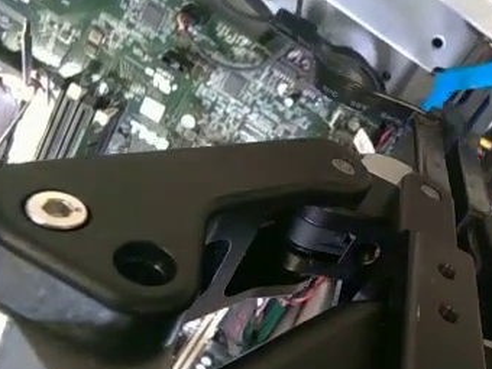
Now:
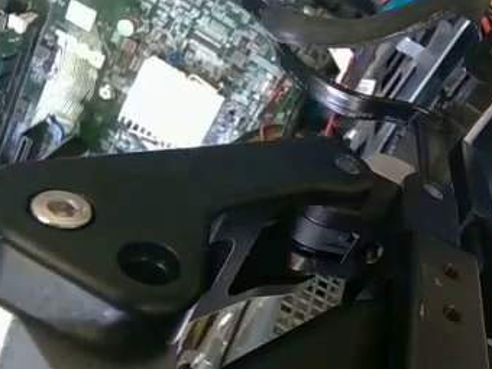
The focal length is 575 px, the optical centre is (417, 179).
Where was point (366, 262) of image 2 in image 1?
on the gripper
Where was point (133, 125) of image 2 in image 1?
hidden
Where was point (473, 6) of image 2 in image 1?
[467, 144]
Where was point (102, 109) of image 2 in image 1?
hidden
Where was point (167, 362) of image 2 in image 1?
on the gripper
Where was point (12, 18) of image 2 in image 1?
[98, 113]
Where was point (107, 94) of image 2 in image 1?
hidden
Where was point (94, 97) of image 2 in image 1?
hidden
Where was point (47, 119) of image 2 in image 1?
hidden
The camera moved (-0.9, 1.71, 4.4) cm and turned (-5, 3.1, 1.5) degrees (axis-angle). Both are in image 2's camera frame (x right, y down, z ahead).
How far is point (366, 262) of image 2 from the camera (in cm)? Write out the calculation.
Same point in image 1: it moves with the camera, so can't triangulate
Estimated depth: about 11.3 cm
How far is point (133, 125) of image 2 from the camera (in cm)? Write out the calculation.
Same point in image 1: hidden, so can't triangulate
Estimated depth: about 32.2 cm
